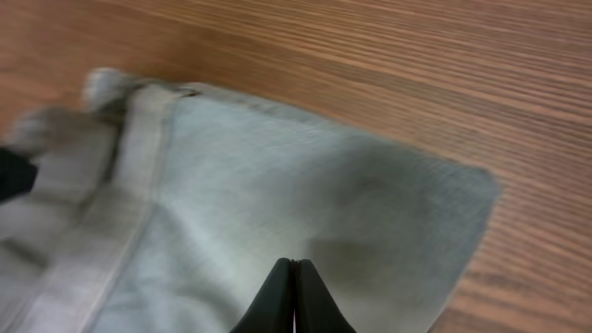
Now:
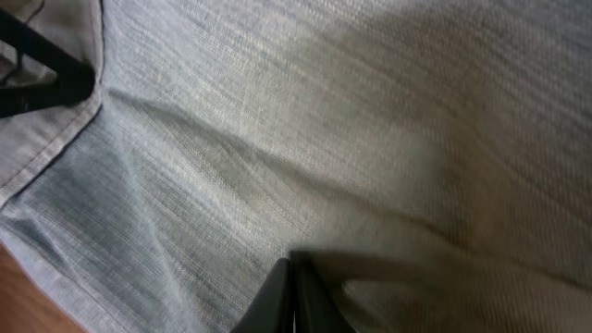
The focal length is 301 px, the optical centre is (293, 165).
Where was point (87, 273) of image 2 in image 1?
out of view
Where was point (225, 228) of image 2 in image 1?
out of view
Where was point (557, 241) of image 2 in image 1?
out of view
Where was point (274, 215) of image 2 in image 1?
out of view
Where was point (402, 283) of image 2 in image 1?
out of view
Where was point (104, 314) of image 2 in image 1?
out of view
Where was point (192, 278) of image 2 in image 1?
out of view
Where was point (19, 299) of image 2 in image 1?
out of view
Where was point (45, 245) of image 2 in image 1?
out of view
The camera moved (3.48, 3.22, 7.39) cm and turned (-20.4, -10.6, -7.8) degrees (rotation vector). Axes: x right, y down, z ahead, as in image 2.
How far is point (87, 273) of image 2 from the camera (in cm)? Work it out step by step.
In image 1: out of view, so can't triangulate
Depth by eye: about 14.4 cm
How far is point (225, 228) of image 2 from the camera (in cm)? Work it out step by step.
In image 1: out of view, so can't triangulate
Depth by eye: about 11.5 cm
